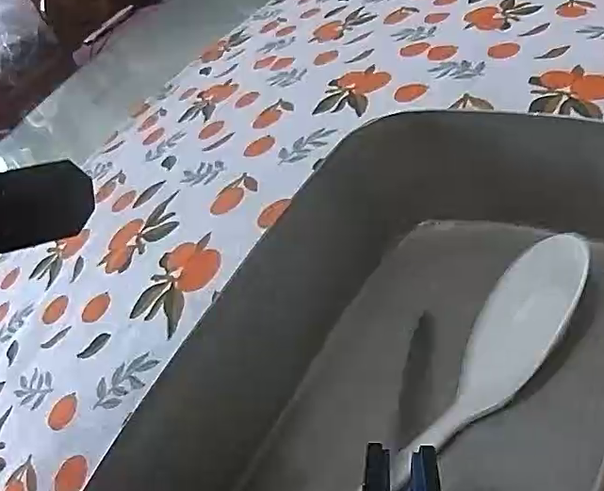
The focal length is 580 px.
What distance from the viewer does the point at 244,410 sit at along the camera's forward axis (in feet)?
0.617

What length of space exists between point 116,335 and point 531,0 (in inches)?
13.92

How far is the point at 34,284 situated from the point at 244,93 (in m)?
0.207

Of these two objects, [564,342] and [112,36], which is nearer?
[564,342]

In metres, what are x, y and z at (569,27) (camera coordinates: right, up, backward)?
(0.163, 0.145, -0.324)

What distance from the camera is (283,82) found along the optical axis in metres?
0.420

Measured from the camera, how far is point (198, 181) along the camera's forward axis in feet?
1.186

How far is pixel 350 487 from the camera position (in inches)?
6.67

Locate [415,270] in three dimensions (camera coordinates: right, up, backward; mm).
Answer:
(44, -10, -224)

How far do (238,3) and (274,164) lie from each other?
1.396 ft

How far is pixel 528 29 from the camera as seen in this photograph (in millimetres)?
341

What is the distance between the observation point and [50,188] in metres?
0.130

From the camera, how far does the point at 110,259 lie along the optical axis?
1.122ft

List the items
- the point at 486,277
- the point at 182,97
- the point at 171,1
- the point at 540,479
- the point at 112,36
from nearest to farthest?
the point at 540,479 → the point at 486,277 → the point at 182,97 → the point at 171,1 → the point at 112,36

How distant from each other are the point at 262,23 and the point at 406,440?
49.1 centimetres

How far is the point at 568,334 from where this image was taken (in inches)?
6.84

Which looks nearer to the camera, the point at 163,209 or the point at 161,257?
the point at 161,257

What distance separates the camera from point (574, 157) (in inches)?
7.01

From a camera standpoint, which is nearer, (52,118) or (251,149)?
(251,149)

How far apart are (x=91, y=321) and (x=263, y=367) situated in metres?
0.152

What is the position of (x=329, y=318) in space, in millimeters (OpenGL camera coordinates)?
(10, -27, -219)

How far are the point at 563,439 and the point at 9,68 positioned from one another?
1880 mm

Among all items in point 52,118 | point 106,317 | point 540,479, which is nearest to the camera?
point 540,479
